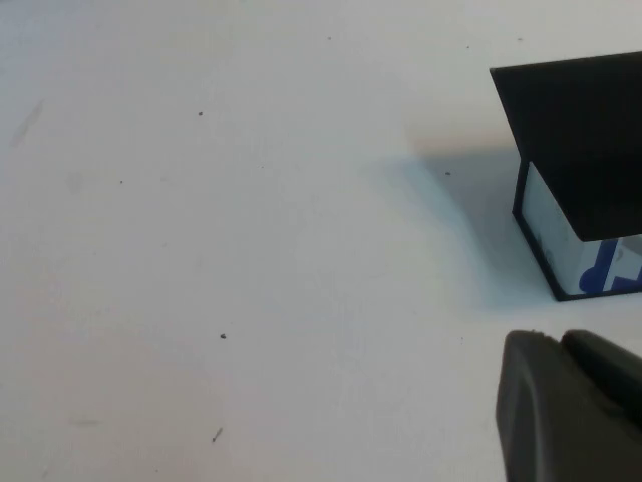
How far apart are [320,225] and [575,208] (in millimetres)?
133

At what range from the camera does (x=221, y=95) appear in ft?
1.418

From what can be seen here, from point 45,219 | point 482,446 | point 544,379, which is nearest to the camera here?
point 544,379

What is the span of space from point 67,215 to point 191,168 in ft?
0.254

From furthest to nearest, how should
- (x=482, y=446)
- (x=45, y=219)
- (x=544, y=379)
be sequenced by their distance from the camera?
(x=45, y=219) > (x=482, y=446) > (x=544, y=379)

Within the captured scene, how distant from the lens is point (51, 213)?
36.1cm

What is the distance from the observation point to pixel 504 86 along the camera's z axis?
30.7cm

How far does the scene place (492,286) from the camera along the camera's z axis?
30.1 cm

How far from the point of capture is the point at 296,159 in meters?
0.380

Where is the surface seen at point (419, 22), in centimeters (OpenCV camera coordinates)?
(8.2, -18.0, 48.5)

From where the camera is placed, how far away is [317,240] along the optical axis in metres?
0.332

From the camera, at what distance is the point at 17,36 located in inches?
20.51

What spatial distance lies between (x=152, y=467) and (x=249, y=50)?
1.082ft

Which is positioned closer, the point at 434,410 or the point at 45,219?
the point at 434,410

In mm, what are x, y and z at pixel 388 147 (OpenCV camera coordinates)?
(45, -64, 381)

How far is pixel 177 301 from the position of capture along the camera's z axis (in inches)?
12.25

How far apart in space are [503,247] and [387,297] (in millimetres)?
69

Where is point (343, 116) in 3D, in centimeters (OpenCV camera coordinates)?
(1.8, -8.9, 40.7)

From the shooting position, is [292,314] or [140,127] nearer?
[292,314]

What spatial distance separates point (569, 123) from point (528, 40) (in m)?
0.186

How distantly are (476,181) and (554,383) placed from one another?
0.920 ft

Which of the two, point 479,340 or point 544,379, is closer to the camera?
point 544,379

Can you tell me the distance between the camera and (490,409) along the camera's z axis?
0.839 feet
